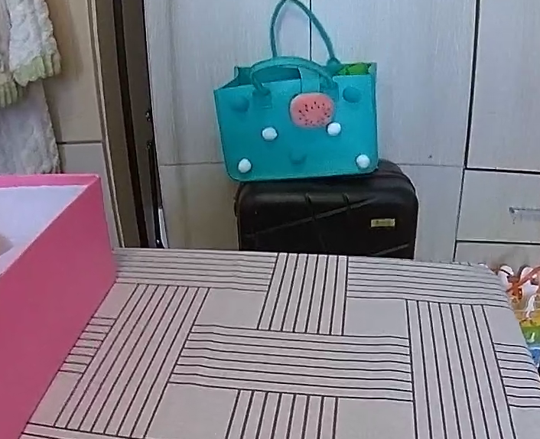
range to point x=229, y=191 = 1.316 metres
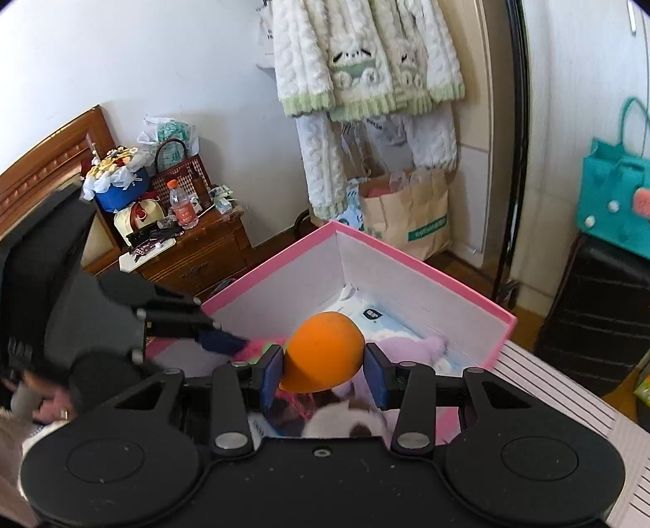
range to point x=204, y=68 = 0.986 metres
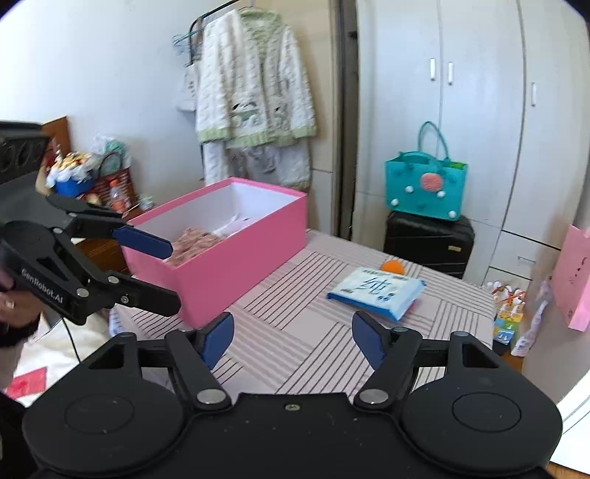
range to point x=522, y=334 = 0.864 metres
